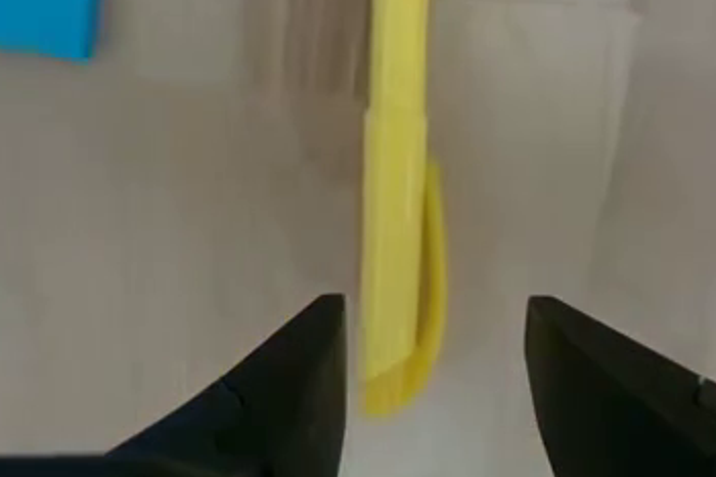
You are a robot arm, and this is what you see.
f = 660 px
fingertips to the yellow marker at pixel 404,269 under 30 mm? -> yes
